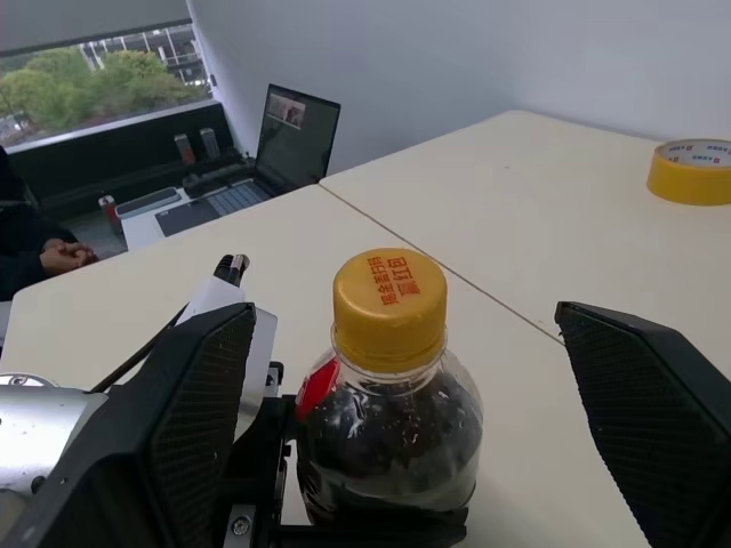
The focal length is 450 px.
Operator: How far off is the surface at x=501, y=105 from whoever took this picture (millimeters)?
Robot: about 813 millimetres
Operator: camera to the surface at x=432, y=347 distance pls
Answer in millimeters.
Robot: about 112 millimetres
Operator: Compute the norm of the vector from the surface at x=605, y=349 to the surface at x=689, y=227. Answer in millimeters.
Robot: about 459 millimetres
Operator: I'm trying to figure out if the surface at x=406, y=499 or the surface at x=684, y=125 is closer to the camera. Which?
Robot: the surface at x=406, y=499
